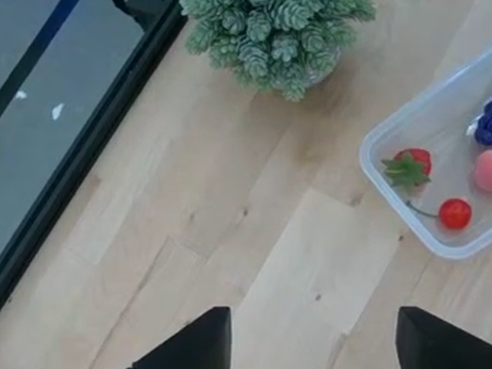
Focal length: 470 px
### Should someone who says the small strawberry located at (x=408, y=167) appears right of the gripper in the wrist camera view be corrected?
no

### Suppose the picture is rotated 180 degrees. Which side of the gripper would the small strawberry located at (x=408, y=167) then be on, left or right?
left

